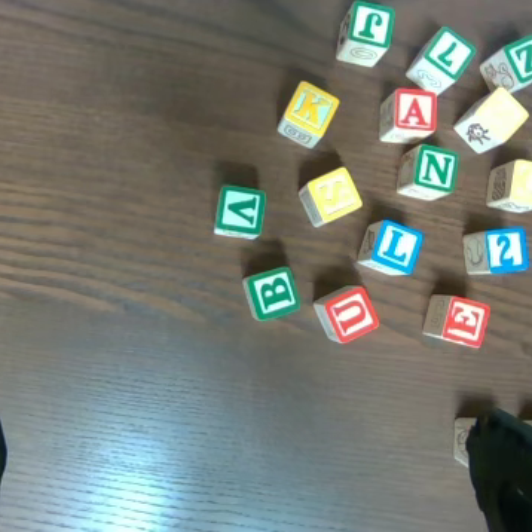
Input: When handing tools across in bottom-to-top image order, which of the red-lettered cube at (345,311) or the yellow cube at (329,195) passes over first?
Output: the red-lettered cube
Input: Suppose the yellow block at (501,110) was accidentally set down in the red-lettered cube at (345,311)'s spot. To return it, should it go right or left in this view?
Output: right
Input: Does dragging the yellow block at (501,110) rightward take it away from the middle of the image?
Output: yes
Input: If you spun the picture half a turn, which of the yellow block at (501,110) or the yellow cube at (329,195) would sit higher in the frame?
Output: the yellow cube
